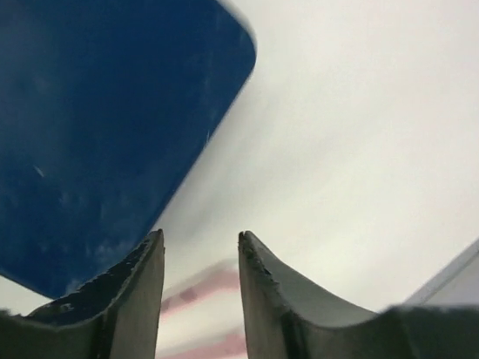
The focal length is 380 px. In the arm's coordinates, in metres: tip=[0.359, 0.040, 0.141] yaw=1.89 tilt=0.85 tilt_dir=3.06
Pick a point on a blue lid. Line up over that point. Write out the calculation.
Blue lid: at (36, 98)
Where the gripper would land: (155, 213)
Error right in the image ~ -0.057 m
Error up in the image ~ 0.060 m
Image right, in the arm's axes = (cos(yaw), sin(yaw)) = (cos(1.89), sin(1.89)) = (-0.314, 0.949)
Image up, in the arm's axes = (-sin(yaw), cos(yaw)) = (-0.949, -0.314)
Move = error right * image right + error up * image up = -0.057 * (-0.314, 0.949) + 0.060 * (-0.949, -0.314) = (-0.039, -0.073) m
New position = tip + move = (0.359, 0.040) + (-0.039, -0.073) = (0.320, -0.033) m
Length of the move = sqrt((-0.039)**2 + (-0.073)**2) = 0.083 m
Lined up already (within 0.02 m)? 0.083 >= 0.02, so no
